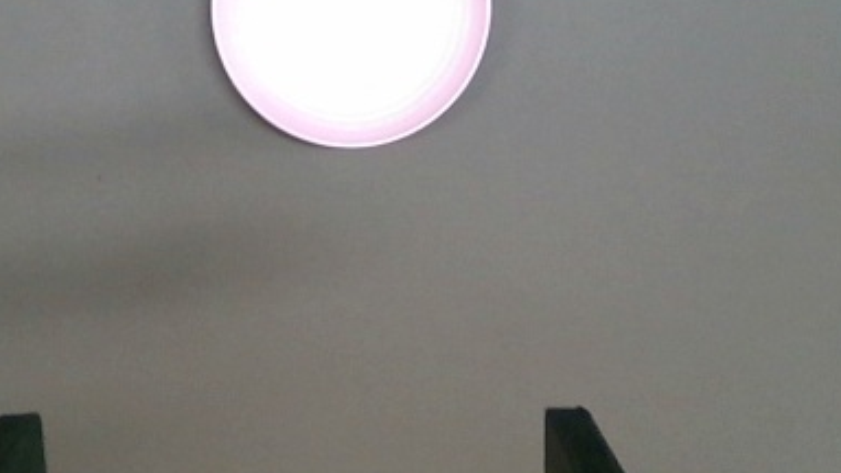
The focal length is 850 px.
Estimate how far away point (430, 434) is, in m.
0.67
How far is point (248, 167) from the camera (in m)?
0.62
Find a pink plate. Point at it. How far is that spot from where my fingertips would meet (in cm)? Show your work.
Where the fingertips would meet: pixel (295, 423), depth ≈ 16.4 cm
Pink plate: pixel (351, 9), depth ≈ 60.6 cm
Forward = object depth - fingertip depth = 60.6 - 16.4 = 44.2 cm
Right of the fingertips ≈ 1.1 cm
Down from the fingertips ≈ -13.5 cm
Straight-line distance = √(forward² + right² + down²) = √(44.2² + 1.1² + (-13.5)²) = 46.2 cm
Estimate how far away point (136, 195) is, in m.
0.62
